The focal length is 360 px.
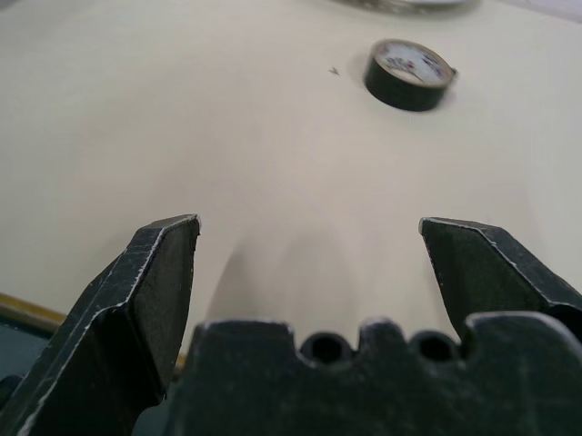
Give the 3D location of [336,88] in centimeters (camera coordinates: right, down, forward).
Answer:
(2.9, -7.5, 21.2)

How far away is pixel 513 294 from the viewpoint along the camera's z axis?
2.60 inches

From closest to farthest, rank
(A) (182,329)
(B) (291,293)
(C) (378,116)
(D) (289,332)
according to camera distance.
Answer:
1. (D) (289,332)
2. (A) (182,329)
3. (B) (291,293)
4. (C) (378,116)

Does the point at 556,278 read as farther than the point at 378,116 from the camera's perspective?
No

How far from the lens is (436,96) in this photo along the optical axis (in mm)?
212

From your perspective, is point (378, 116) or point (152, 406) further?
point (378, 116)

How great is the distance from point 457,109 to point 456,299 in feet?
0.553

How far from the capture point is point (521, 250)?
7.0cm

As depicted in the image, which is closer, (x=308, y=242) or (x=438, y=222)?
(x=438, y=222)

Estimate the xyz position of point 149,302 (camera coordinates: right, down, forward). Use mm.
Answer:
(-25, 16, 64)

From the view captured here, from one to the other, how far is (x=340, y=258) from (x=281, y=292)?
0.086 feet

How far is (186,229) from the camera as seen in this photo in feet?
0.304

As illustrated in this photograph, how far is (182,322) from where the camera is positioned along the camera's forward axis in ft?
0.265

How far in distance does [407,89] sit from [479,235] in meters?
0.153

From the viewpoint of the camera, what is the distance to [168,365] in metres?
0.070

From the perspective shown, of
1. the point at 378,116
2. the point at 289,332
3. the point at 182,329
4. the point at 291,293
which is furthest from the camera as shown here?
the point at 378,116

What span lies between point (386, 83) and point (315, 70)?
0.146 feet

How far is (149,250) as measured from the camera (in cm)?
7.0

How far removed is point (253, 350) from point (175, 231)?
0.126 ft

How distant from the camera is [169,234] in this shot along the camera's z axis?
77mm

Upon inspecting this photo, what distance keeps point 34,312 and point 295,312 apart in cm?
7.8

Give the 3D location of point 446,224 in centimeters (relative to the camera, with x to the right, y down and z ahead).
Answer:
(4.0, 0.2, 8.9)

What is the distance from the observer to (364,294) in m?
0.124
